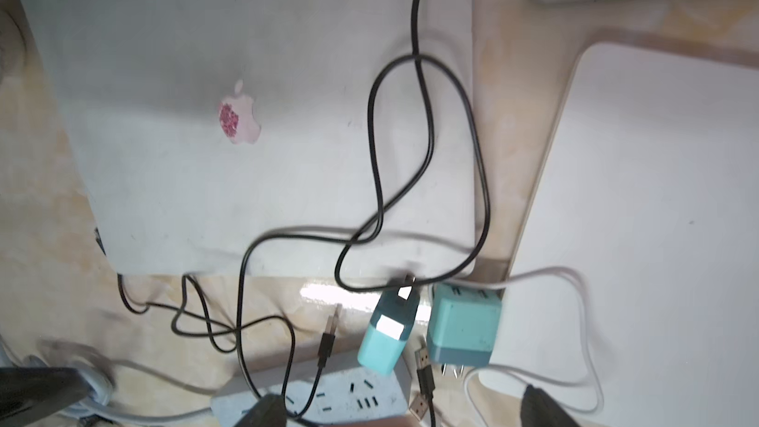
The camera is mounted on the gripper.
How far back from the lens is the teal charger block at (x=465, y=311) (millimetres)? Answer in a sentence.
In camera coordinates, the teal charger block at (x=465, y=311) has a depth of 196 mm.
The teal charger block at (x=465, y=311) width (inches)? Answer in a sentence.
The teal charger block at (x=465, y=311) has a width of 1.7 in.
